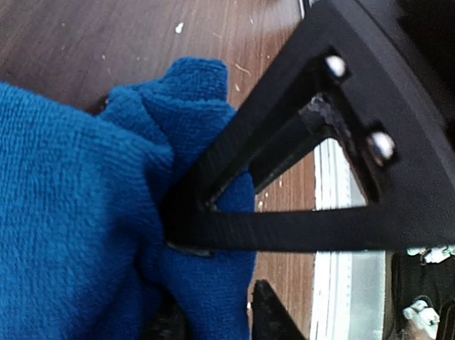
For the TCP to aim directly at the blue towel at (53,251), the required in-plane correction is 4 cm left and 4 cm up.
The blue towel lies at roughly 6 cm from the camera.
